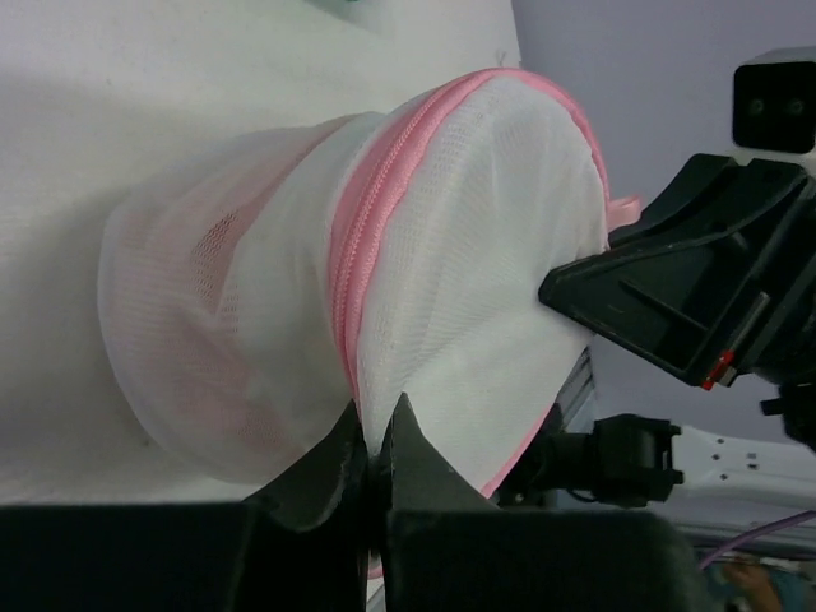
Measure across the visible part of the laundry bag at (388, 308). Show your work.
Real size: about 19.1 cm
Edges: (119, 383), (599, 251)
Apparent size = sqrt((599 - 119)^2 + (383 - 251)^2) = 498 px
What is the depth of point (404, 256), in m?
0.113
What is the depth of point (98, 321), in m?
0.214
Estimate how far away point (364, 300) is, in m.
0.106
